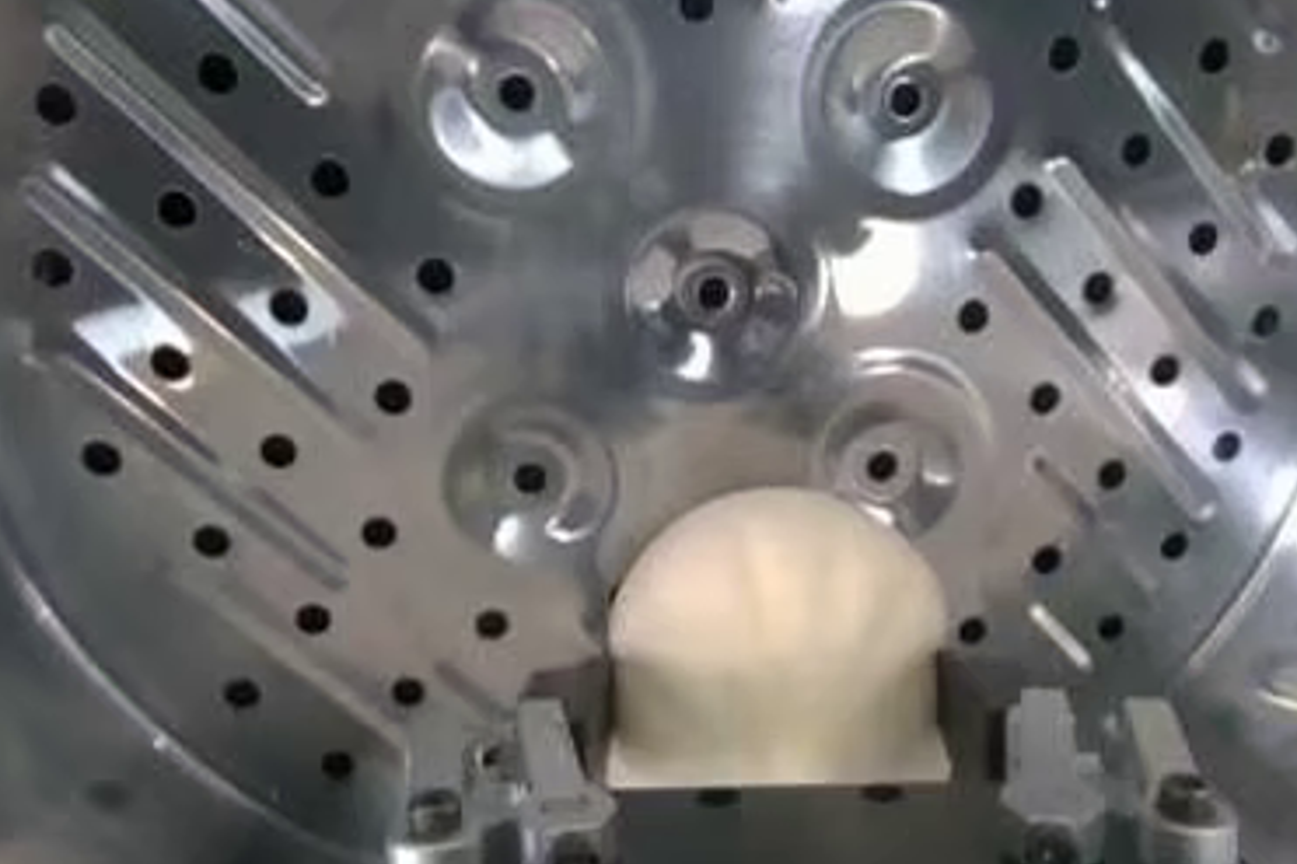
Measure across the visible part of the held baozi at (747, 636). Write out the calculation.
True size ≈ 6.9 cm
Edges: (611, 639), (946, 634)
Size in the image = sqrt((946 - 611)^2 + (639 - 634)^2) = 335 px
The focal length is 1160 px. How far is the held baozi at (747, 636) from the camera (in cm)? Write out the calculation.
Depth = focal length * true size / size in the image = 1160 * 6.9 / 335 = 23.9 cm
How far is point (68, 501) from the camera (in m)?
0.21
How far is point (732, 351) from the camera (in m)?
0.23
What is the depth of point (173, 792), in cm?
21.9
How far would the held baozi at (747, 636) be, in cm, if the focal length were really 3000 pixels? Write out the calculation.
Depth = focal length * true size / size in the image = 3000 * 6.9 / 335 = 61.8 cm
